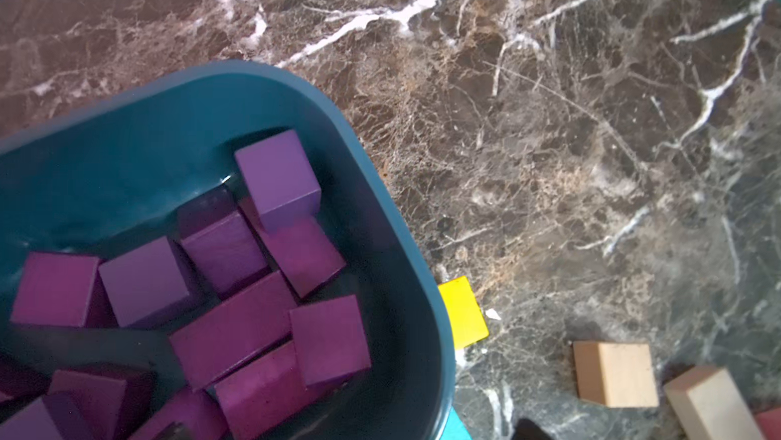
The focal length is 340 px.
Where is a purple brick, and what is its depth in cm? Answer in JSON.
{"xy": [275, 166], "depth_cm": 15.0}
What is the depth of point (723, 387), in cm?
18.3
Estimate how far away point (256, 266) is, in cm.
16.6
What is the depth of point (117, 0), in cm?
21.2
